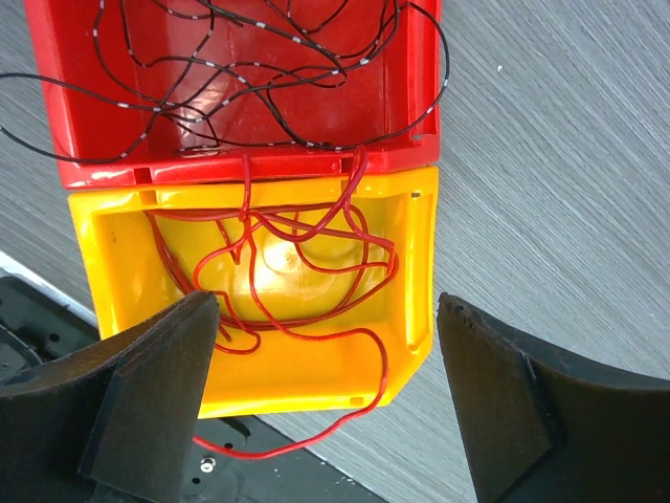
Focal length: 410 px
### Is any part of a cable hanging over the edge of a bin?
Yes, some of the cable hangs out over the edge of a bin.

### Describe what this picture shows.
Seen from above between two black gripper fingers, a red bin with black cable and a yellow bin with red cable sit next to each other on a grey surface, with a dark flat object at the lower left.

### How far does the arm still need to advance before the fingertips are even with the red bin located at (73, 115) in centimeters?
7.0 centimeters

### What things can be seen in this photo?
There is a red bin, a yellow bin, black and red cables, a dark flat object with a screw, a grey surface and two black gripper fingers.

